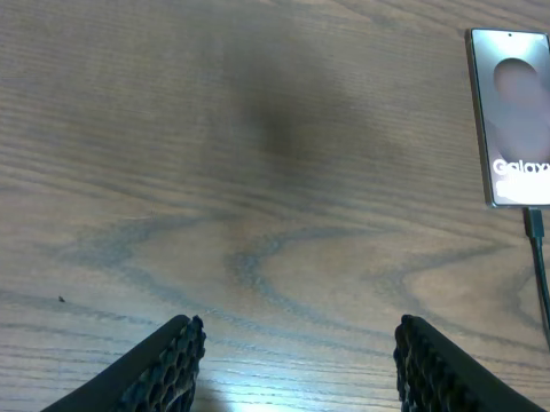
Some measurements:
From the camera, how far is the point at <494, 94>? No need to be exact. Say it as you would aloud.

three hundred one millimetres

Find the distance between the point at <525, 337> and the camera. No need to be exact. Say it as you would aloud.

two hundred sixty-six millimetres

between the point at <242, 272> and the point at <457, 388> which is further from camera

the point at <242, 272>

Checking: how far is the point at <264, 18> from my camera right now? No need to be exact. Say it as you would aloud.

three hundred one millimetres

